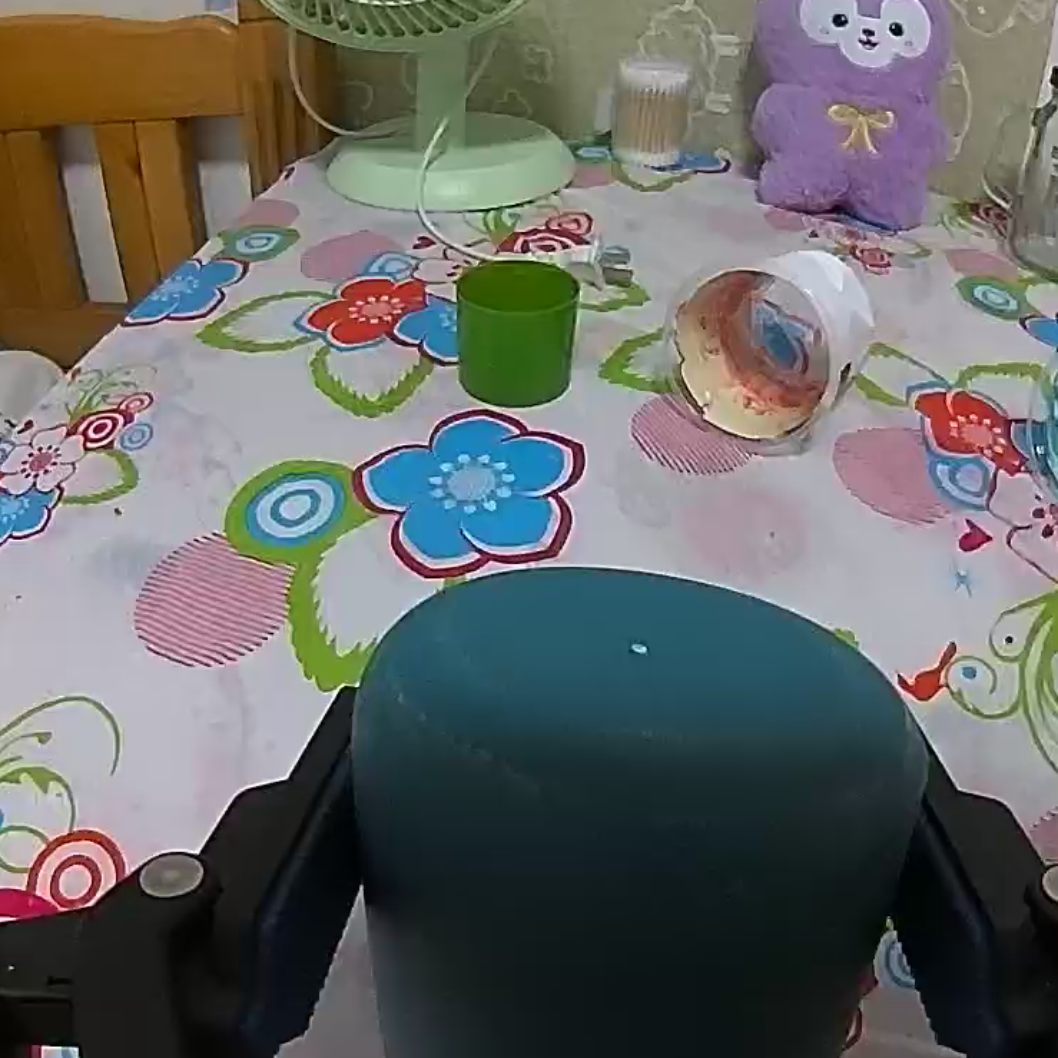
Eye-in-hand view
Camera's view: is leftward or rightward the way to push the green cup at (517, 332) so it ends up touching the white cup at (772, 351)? rightward
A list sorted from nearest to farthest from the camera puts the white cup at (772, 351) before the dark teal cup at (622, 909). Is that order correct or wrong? wrong
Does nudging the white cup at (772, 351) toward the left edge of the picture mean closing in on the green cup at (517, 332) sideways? yes
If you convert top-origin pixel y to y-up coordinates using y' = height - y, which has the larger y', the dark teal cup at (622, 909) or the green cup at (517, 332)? the green cup
